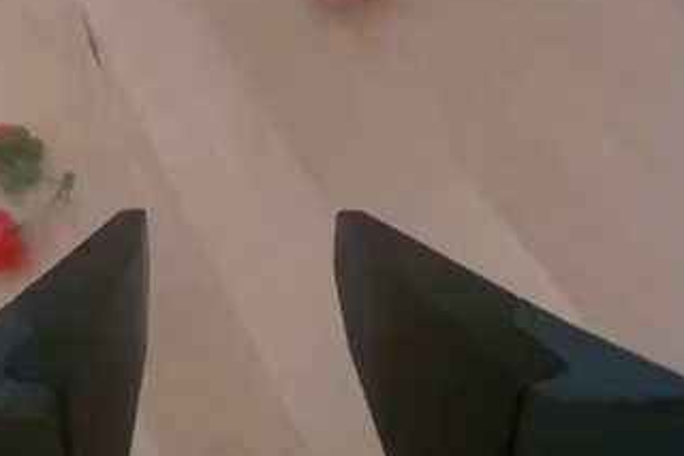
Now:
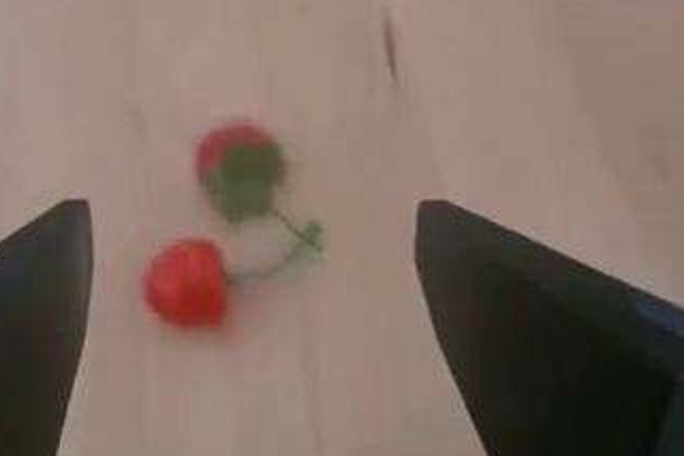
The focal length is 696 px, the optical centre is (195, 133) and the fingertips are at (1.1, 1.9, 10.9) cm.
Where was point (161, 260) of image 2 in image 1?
out of view
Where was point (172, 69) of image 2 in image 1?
out of view
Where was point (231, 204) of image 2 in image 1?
[10, 181]
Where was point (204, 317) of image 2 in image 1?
[9, 261]
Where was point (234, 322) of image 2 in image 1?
[29, 257]
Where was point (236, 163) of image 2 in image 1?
out of view
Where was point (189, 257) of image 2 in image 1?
out of view
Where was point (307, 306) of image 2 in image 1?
[73, 227]
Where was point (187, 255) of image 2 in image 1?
out of view
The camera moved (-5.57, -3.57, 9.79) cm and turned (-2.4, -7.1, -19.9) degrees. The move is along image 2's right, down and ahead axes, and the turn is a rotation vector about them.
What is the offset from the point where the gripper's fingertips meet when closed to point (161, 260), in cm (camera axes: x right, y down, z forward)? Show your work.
In image 1: out of view, so can't triangulate
Depth ≈ 19.8 cm
Right of the camera = (x - centre x) * depth / focal length = (161 - 195) * 19.8 / 696 = -1.0 cm
Down from the camera = (y - centre y) * depth / focal length = (260 - 133) * 19.8 / 696 = 3.6 cm
Offset = (right, down, depth) - fingertips = (-1.0, 3.6, 19.8) - (1.1, 1.9, 10.9) = (-2.1, 1.7, 8.9) cm
Between the fingers? no
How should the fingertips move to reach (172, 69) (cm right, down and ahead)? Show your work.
In image 1: out of view, so can't triangulate
Depth ≈ 25.7 cm
Right of the camera = (x - centre x) * depth / focal length = (172 - 195) * 25.7 / 696 = -0.8 cm
Down from the camera = (y - centre y) * depth / focal length = (69 - 133) * 25.7 / 696 = -2.4 cm
Offset = (right, down, depth) - fingertips = (-0.8, -2.4, 25.7) - (1.1, 1.9, 10.9) = (-1.9, -4.3, 14.8) cm
Between the fingers? no
